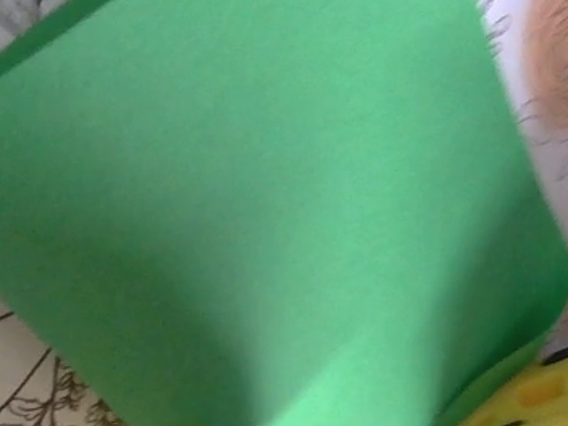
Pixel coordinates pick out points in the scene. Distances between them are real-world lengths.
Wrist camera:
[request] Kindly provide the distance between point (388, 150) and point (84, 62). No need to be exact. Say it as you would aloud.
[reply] Two inches
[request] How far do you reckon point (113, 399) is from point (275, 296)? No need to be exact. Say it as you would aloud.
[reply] One inch
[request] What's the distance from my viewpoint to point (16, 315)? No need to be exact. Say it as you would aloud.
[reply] Three inches
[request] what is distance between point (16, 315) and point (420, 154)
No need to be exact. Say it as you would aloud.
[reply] Three inches
